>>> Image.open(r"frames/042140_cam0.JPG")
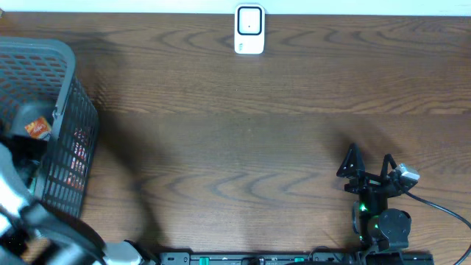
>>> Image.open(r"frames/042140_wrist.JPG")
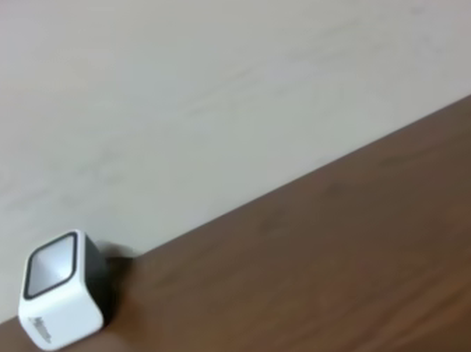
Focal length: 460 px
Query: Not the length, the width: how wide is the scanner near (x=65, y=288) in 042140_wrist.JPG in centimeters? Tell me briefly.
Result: Looks like 11.9 cm.
